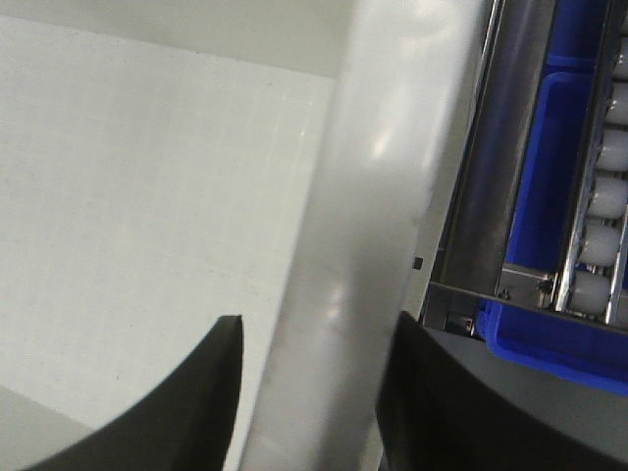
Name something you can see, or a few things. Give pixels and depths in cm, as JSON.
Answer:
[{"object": "roller rail", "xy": [604, 217], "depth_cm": 34.5}]

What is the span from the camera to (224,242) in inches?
11.66

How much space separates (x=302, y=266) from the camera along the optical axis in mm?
80

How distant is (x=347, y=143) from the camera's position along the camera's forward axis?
0.075 metres

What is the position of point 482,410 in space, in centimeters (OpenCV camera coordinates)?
(2.6, 2.9, 7.6)

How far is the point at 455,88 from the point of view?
2.90 inches

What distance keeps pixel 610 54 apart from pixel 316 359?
1.271 ft

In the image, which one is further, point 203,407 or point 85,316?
point 85,316

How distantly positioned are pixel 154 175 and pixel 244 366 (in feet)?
0.742

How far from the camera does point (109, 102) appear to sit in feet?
1.042

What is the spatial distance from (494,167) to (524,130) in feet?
0.107

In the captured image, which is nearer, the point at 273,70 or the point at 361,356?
the point at 361,356

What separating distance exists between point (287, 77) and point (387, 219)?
0.228 m

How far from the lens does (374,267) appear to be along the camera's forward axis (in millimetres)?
80

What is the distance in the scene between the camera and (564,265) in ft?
1.120

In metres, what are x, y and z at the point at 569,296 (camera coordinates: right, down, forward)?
(0.174, 0.053, 0.336)

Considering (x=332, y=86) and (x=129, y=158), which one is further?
(x=129, y=158)

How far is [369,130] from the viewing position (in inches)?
2.92
